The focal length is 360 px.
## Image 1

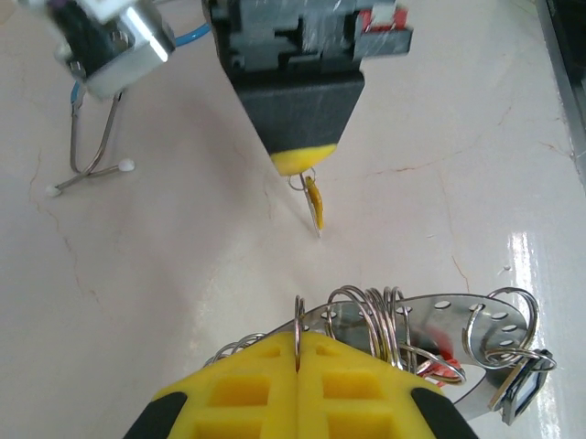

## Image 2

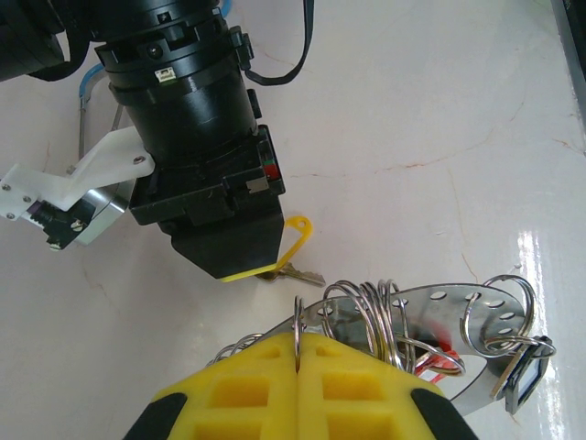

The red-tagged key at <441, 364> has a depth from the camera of 11.9 cm.
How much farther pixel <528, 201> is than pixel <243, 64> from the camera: 8.4 cm.
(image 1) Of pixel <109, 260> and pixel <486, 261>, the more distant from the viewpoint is pixel <109, 260>.
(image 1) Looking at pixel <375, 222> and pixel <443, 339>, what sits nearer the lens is pixel <443, 339>.
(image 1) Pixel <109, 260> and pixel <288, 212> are 14.9 cm apart.
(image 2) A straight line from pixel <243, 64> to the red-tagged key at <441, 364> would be 14.3 cm long.
